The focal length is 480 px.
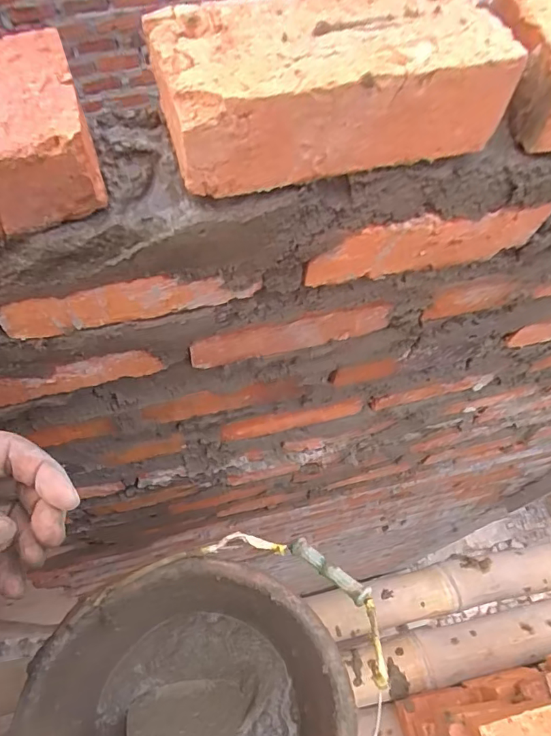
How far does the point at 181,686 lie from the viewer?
45.7 cm

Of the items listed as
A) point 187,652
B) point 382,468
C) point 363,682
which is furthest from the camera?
point 382,468

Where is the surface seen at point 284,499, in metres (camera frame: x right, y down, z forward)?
(0.013, 0.211, 0.737)

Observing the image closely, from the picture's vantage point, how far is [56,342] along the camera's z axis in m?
0.30

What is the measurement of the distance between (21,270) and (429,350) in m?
0.33

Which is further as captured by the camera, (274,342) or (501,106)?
(274,342)

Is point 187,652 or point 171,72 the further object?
point 187,652

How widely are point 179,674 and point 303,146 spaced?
49.2 cm

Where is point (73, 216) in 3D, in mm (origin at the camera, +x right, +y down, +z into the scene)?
(-97, -68, 243)

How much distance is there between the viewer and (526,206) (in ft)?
1.07

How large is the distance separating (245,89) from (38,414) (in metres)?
0.26

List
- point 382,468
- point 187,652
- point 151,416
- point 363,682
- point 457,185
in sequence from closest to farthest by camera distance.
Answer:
1. point 457,185
2. point 151,416
3. point 187,652
4. point 363,682
5. point 382,468

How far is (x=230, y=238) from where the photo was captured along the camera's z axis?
273 millimetres

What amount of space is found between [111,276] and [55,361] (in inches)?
3.30

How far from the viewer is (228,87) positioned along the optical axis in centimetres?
22.8

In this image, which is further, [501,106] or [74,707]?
[74,707]

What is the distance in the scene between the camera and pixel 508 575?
0.61 meters

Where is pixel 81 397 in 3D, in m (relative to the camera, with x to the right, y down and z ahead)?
(-0.149, 0.026, 0.365)

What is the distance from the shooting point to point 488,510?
1568 mm

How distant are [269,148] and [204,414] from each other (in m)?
0.25

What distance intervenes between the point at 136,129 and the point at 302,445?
0.38 m

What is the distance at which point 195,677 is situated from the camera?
466 mm

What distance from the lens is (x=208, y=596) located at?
0.46 m
